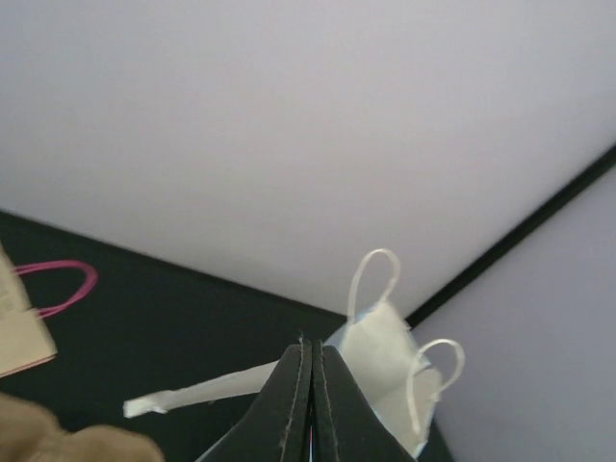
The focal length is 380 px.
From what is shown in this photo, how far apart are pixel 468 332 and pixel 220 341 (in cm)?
64.2

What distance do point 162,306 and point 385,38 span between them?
0.548 m

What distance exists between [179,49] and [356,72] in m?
0.255

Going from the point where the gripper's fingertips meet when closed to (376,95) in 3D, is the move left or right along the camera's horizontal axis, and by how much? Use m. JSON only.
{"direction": "right", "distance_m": 0.108}

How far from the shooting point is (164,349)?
22.52 inches

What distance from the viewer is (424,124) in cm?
66.4

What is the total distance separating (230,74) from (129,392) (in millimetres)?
454

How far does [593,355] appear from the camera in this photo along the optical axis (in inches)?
29.41

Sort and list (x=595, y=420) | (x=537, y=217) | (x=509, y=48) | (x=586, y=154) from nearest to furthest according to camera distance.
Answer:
(x=509, y=48)
(x=595, y=420)
(x=586, y=154)
(x=537, y=217)

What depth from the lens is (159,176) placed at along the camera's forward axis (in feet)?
1.999

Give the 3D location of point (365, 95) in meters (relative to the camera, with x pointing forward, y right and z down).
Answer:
(0.601, 0.090, -0.219)

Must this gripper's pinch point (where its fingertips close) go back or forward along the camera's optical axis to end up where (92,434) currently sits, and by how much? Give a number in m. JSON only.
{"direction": "forward", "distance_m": 0.287}

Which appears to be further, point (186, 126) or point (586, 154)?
point (586, 154)

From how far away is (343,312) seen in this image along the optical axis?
3.264 feet

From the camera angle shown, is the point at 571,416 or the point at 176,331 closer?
the point at 176,331

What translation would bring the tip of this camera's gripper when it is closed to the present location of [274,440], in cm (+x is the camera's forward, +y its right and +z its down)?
(-4.3, -0.5, -0.4)

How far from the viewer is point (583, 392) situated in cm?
74.0

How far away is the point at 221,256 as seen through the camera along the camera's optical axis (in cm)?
75.9

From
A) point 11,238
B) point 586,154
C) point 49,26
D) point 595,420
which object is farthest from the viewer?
point 586,154

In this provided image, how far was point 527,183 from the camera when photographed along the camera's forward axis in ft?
2.728

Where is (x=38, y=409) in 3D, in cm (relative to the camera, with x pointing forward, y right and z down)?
(36.8, -26.6, 17.4)

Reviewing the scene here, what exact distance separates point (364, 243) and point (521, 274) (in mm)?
408

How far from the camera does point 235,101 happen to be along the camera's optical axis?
558mm

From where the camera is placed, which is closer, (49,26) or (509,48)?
(49,26)

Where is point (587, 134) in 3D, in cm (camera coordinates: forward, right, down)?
(77.3, 57.8, -20.5)

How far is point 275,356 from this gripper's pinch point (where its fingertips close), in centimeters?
65.1

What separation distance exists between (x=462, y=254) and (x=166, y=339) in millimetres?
723
